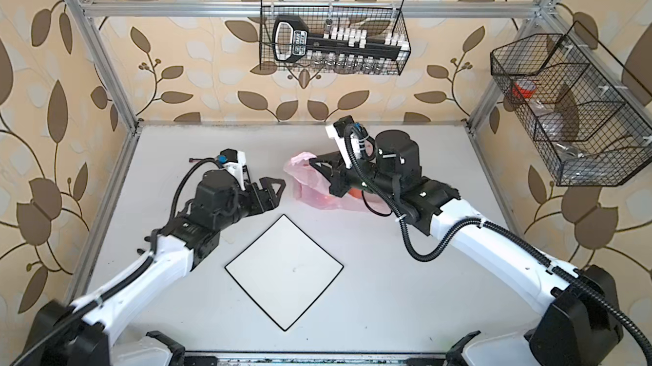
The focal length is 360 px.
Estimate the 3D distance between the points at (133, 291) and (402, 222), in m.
0.410
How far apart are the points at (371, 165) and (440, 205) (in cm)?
14.5
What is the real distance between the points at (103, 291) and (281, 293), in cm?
47.0
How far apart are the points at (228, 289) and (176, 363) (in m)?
0.234
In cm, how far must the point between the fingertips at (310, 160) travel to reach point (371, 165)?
14.2
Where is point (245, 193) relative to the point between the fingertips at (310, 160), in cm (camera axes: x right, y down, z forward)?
-13.4, 6.7, -3.1
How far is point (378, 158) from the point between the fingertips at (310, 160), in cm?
18.5
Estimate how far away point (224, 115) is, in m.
1.248
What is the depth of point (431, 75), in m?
1.117
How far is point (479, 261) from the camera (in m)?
0.513
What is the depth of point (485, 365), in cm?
60.7
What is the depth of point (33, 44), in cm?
79.3
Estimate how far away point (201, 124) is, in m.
1.252
